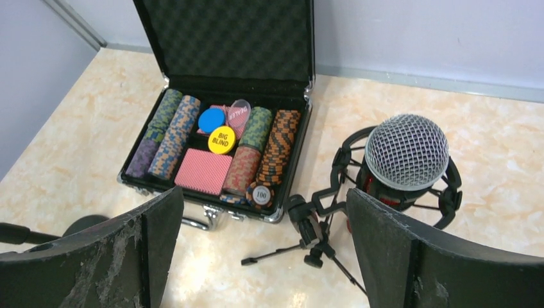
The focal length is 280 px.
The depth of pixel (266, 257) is 374mm.
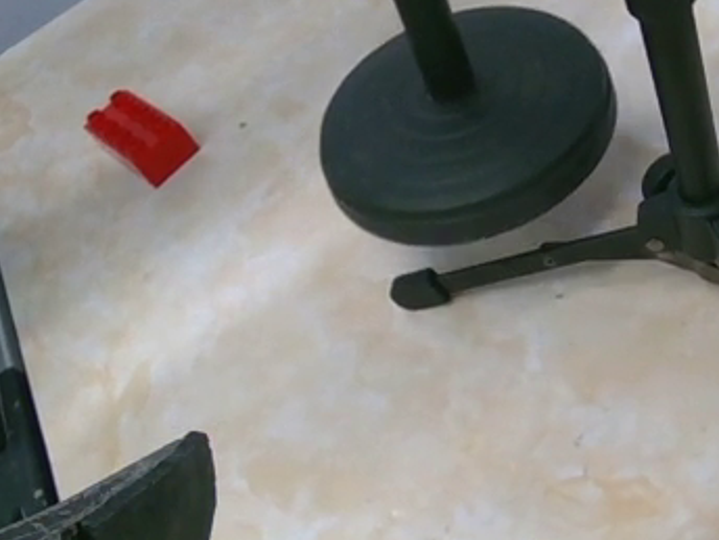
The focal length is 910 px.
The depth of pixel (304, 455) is 337mm.
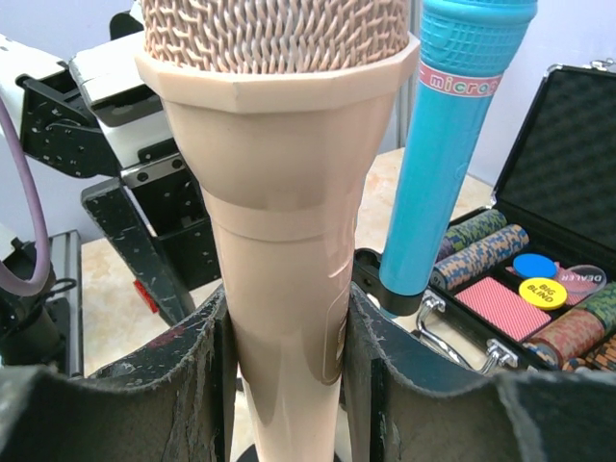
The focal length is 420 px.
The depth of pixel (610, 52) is 546mm.
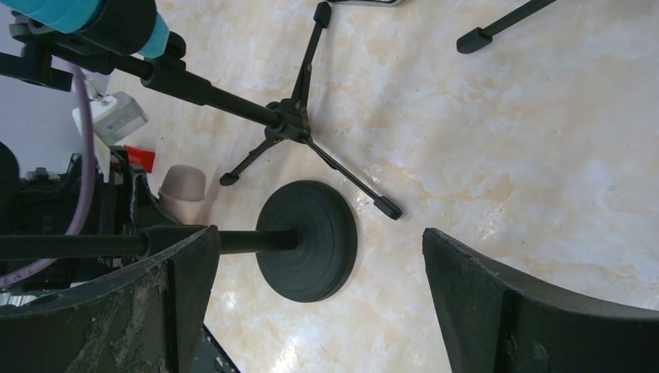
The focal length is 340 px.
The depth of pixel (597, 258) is 190mm.
